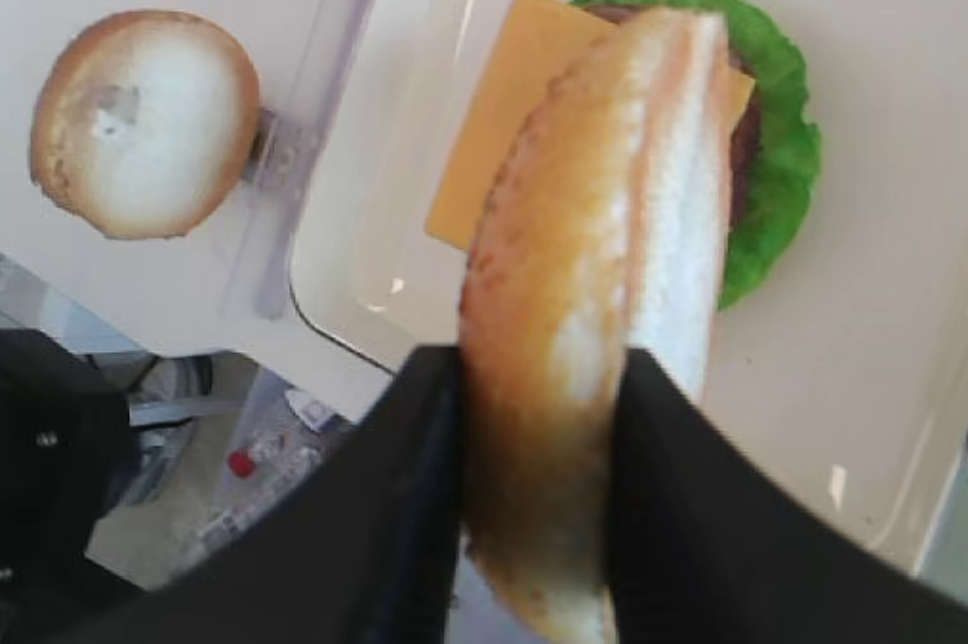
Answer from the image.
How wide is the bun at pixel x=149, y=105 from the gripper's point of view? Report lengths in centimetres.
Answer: 9.1
